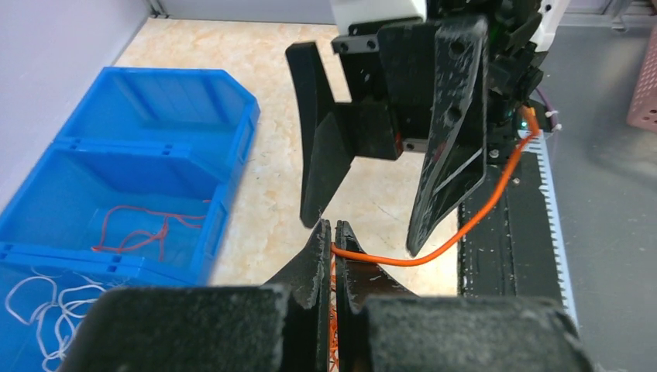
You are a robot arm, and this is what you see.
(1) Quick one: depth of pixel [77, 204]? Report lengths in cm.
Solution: 48.2
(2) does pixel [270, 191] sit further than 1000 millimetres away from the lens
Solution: no
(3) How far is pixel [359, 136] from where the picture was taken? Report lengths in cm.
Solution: 25.7
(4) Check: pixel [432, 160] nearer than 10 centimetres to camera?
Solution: no
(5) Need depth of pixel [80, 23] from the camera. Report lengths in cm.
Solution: 65.8
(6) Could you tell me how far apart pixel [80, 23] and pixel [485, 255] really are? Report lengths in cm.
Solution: 84.6
